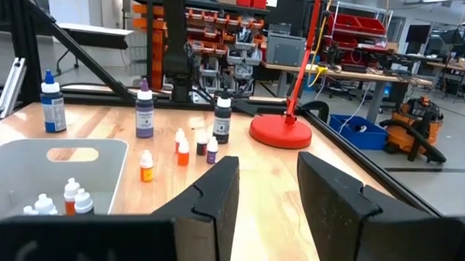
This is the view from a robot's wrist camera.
Test item: indicate whether the black-labelled bottle at (x=223, y=107) is located left or right of the gripper.
Answer: Left.
Ignoring left-right and up-down, how far ahead of the fingers along the approach axis is the small vial at (x=183, y=151)?
Answer: Around 0.299 meters.
What's the distance from my viewpoint to the black-labelled bottle at (x=223, y=107)?
Answer: Around 0.522 meters.
Is the small vial at (x=183, y=151) leftward or rightward of the gripper?
Answer: Left.
